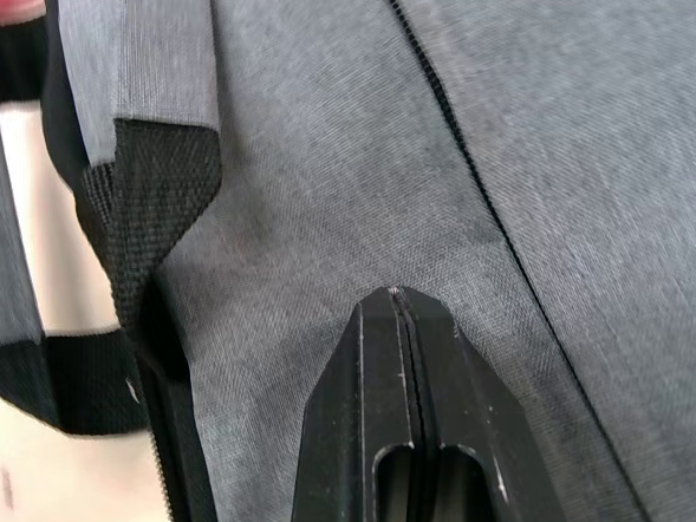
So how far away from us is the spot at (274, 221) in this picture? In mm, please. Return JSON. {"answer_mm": 104}
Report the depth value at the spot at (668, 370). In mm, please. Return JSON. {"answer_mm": 76}
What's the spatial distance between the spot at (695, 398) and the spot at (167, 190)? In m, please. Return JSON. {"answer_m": 0.098}
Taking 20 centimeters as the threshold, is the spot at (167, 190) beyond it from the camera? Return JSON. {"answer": false}
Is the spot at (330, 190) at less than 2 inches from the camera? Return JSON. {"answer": false}
